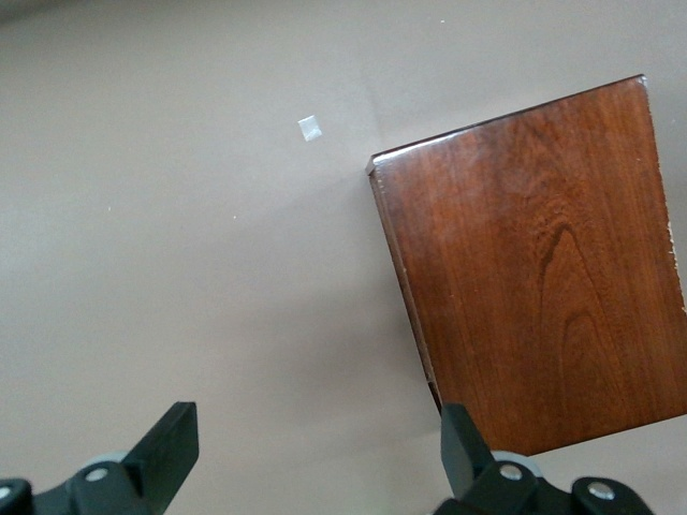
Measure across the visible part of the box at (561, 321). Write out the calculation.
Actual size ≈ 33.8 cm
Edges: (503, 118), (595, 437)
Size in pixels = √((595 − 503)² + (437 − 118)²) = 332 px
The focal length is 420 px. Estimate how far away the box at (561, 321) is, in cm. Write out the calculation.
Distance from the camera = focal length × actual size ÷ size in pixels = 420 × 33.8 ÷ 332 = 42.8 cm
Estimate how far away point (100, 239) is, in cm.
60.7
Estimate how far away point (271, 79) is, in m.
0.571
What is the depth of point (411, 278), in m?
0.401
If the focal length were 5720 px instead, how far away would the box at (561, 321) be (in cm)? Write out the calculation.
Distance from the camera = focal length × actual size ÷ size in pixels = 5720 × 33.8 ÷ 332 = 582.3 cm
